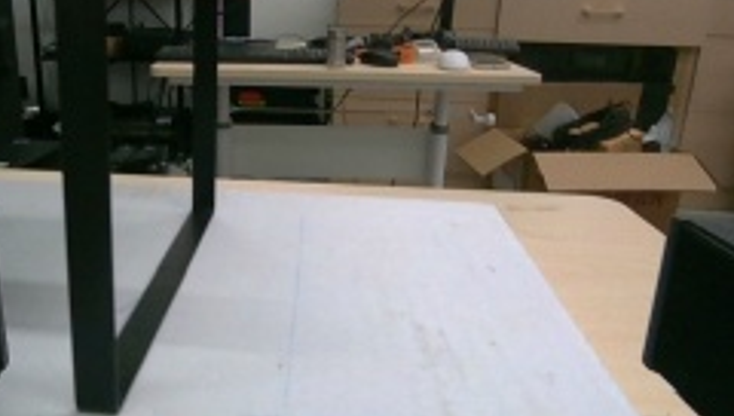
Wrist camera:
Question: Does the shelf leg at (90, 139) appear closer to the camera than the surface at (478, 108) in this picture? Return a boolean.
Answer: true

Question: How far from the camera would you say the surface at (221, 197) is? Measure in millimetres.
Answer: About 433 mm from the camera.

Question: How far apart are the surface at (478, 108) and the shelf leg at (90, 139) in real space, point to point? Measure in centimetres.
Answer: It's about 232.4 cm.

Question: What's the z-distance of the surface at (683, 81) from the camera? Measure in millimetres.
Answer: That's 2513 mm.

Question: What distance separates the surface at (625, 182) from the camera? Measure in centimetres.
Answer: 205.3 cm or so.

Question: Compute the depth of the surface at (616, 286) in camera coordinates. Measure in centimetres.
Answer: About 39.2 cm from the camera.

